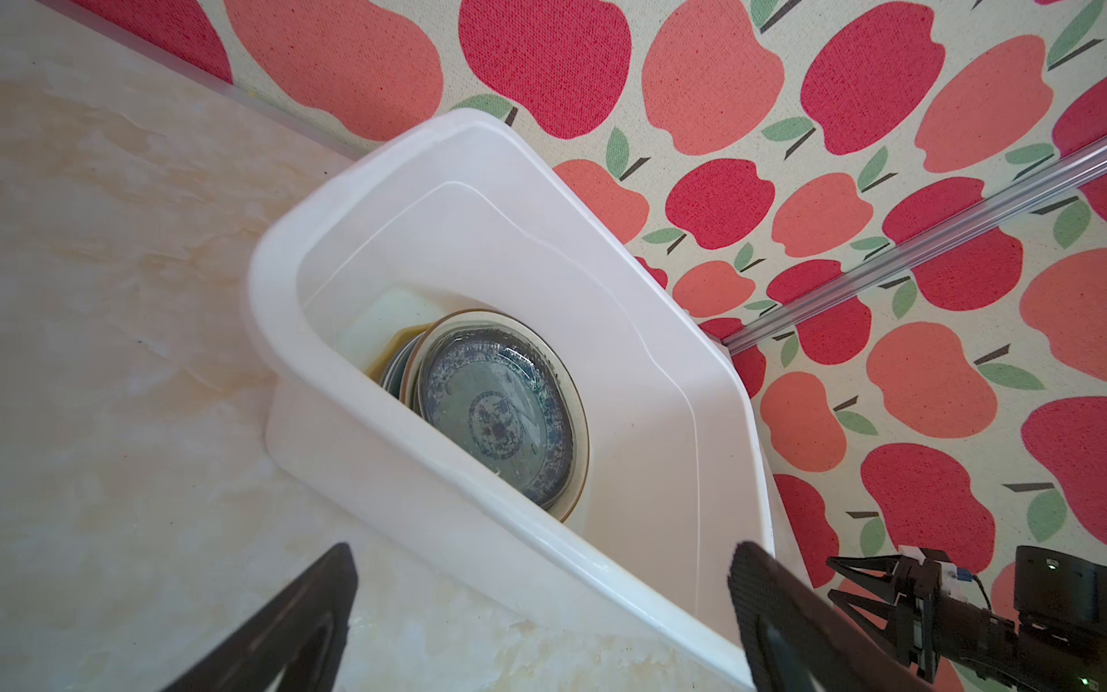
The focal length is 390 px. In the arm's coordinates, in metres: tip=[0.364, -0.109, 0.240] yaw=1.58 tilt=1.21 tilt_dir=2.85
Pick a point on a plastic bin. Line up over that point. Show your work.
Plastic bin: pixel (689, 383)
Spot straight below the gripper: (315, 610)
Offset right in the picture ≈ 0.235 m
Offset up in the picture ≈ 0.168 m
Picture right, in the arm's axes = (cos(yaw), sin(yaw)) = (cos(1.58), sin(1.58)) = (-0.009, 1.000)
Picture up, in the arm's axes = (-sin(yaw), cos(yaw)) = (-1.000, -0.009)
Move = offset right × picture right + offset up × picture up = 0.235 × (-0.009, 1.000) + 0.168 × (-1.000, -0.009) = (-0.170, 0.233) m
Target = tip + move = (0.364, -0.109) + (-0.170, 0.233) = (0.194, 0.124) m
Distance to move = √((-0.170)² + 0.233²) = 0.288 m
Lined up to begin with (within 0.02 m)? 0.288 ≥ 0.02, so no
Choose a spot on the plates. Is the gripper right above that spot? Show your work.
Plates: pixel (498, 408)
Spot straight below the gripper: (315, 610)
Offset right in the picture ≈ 0.086 m
Offset up in the picture ≈ 0.134 m
Picture right, in the arm's axes = (cos(yaw), sin(yaw)) = (cos(1.58), sin(1.58)) = (-0.009, 1.000)
Picture up, in the arm's axes = (-sin(yaw), cos(yaw)) = (-1.000, -0.009)
Move = offset right × picture right + offset up × picture up = 0.086 × (-0.009, 1.000) + 0.134 × (-1.000, -0.009) = (-0.135, 0.085) m
Target = tip + move = (0.364, -0.109) + (-0.135, 0.085) = (0.229, -0.024) m
Distance to move = √((-0.135)² + 0.085²) = 0.160 m
Lined up (within 0.02 m)? 0.160 ≥ 0.02, so no
